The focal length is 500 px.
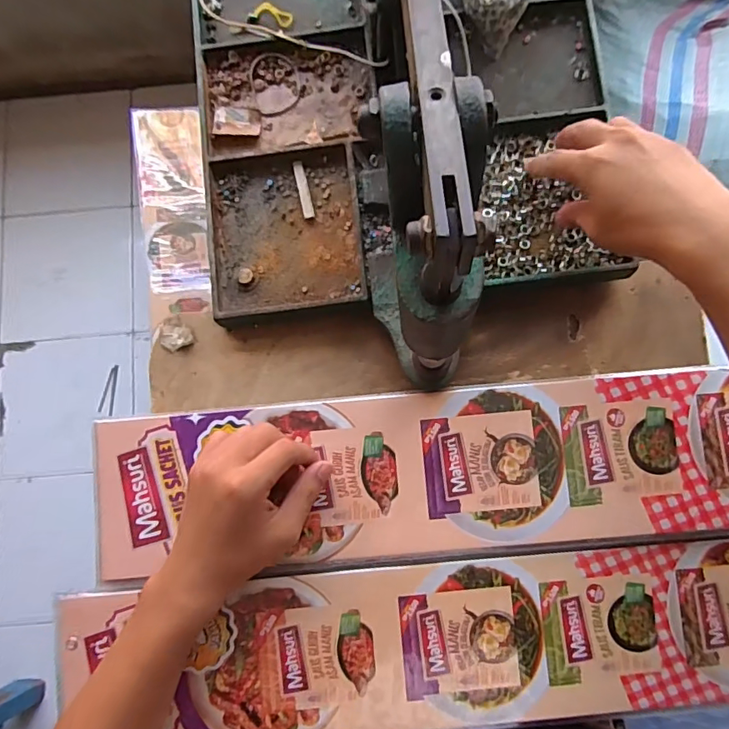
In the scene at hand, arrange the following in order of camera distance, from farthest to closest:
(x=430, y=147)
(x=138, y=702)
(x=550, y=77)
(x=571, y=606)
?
(x=550, y=77) > (x=571, y=606) > (x=138, y=702) > (x=430, y=147)

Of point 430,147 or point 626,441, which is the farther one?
point 626,441

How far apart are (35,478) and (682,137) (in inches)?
63.17

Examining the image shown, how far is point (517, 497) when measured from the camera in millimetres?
387

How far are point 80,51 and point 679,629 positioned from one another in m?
1.754

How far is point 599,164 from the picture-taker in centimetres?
34.2

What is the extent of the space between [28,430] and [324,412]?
116.8 cm

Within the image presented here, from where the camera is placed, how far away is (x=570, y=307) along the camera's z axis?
426mm

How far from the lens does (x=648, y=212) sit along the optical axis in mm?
315

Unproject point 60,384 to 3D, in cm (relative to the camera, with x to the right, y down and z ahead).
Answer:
(-73.6, 5.4, 128.2)

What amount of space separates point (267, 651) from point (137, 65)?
56.93 inches

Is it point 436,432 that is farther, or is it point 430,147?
point 436,432

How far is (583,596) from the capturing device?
0.377 meters

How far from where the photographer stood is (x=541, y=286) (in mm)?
425

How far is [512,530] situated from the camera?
1.252ft

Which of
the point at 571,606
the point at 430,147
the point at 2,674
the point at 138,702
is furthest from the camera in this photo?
the point at 2,674

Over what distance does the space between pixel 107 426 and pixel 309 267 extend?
0.212 meters

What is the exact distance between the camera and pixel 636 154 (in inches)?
12.98

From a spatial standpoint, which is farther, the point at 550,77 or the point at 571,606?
the point at 550,77

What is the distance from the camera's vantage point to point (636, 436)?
38.6 centimetres

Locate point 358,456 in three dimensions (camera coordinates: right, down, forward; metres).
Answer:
(-0.004, 0.075, 0.404)

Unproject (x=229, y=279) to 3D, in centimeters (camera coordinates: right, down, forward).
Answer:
(-11.6, -7.2, 45.3)

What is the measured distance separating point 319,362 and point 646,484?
28.8 centimetres
